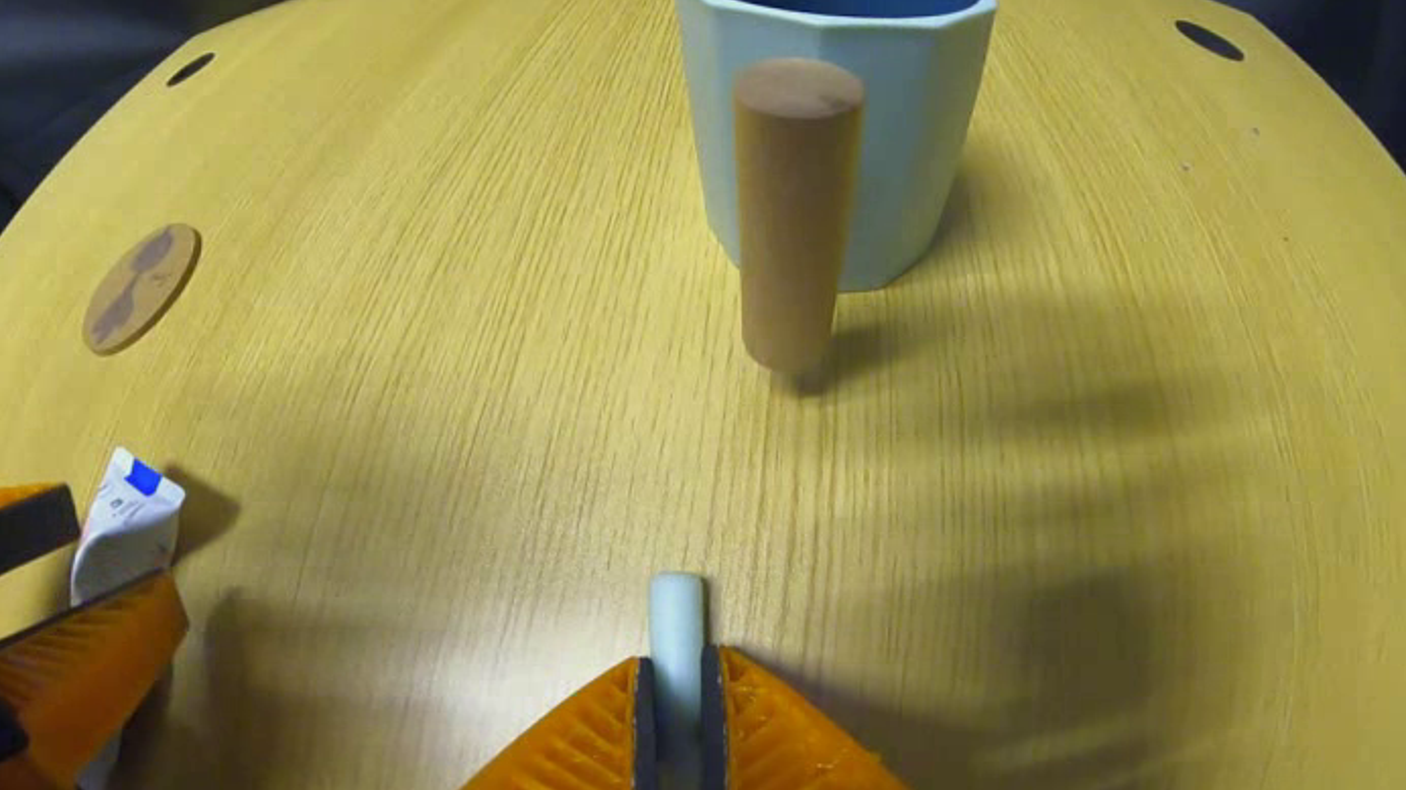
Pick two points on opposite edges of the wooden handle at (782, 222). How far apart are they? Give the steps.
True span: about 2.1 cm
Edge pixels: (738, 222), (848, 222)
Span in pixels = 848 - 738 = 110 px
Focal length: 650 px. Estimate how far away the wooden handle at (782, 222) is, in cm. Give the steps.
Depth = focal length * true span / span in pixels = 650 * 2.1 / 110 = 12.4 cm
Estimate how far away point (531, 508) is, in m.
0.17
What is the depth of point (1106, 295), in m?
0.18
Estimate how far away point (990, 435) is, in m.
0.17
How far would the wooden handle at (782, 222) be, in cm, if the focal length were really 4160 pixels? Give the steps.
Depth = focal length * true span / span in pixels = 4160 * 2.1 / 110 = 79.4 cm
